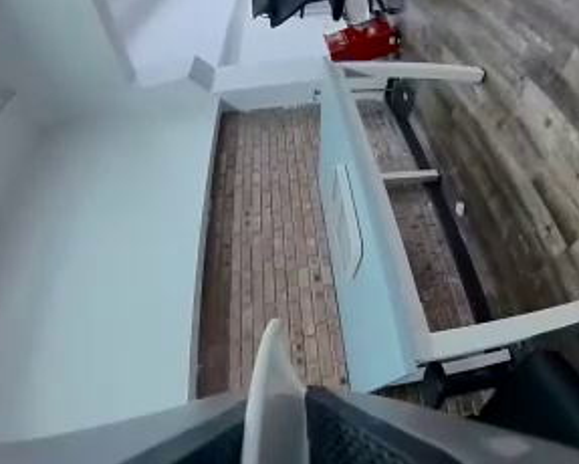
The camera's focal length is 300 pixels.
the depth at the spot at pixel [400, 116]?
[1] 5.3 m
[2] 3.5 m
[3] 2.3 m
[3]

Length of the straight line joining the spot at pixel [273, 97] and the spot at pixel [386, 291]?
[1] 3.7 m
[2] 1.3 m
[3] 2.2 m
[3]

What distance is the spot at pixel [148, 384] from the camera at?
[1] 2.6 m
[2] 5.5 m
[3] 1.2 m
[3]

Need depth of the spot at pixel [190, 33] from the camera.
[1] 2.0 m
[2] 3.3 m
[2]

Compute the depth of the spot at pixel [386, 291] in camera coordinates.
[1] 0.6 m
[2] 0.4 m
[1]

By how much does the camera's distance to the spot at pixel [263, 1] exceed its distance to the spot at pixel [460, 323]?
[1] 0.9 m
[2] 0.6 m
[2]

